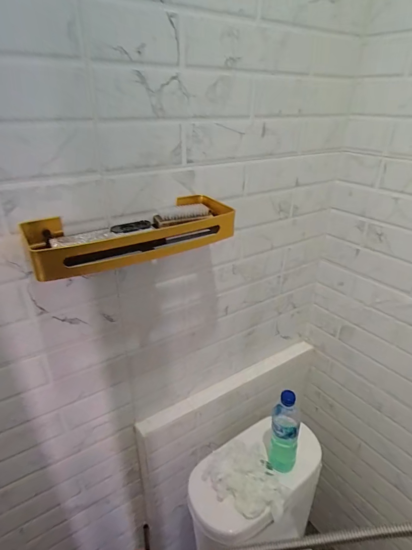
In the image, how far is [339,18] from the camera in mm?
636

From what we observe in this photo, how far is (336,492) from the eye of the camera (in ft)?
3.701

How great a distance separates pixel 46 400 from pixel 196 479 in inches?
16.39

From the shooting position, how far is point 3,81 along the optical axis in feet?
1.288

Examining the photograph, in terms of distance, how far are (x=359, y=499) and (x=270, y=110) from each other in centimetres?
119.6

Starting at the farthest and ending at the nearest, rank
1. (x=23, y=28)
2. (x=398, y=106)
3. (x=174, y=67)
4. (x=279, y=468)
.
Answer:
1. (x=279, y=468)
2. (x=398, y=106)
3. (x=174, y=67)
4. (x=23, y=28)

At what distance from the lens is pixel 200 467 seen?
0.801 meters

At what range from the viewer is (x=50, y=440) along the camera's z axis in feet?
2.222

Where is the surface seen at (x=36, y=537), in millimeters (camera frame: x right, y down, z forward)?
(-412, 638, 783)

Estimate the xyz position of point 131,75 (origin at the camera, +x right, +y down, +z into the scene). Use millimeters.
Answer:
(-111, -296, 479)

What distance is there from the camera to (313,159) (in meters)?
0.756

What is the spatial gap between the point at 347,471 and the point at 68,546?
868 mm

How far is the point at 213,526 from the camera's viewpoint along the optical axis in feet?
2.359

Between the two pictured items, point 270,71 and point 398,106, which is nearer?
point 270,71

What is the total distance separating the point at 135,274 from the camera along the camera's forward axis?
0.620m

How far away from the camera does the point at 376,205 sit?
30.58 inches

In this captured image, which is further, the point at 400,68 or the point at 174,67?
the point at 400,68

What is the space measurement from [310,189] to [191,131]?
367 mm

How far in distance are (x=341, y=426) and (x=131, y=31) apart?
117.1 cm

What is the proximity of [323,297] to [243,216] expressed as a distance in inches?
17.78

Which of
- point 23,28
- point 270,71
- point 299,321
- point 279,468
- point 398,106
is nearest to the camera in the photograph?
point 23,28

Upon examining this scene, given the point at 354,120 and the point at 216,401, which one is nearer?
the point at 354,120

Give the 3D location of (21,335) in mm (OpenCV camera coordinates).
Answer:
(-323, 106, 564)
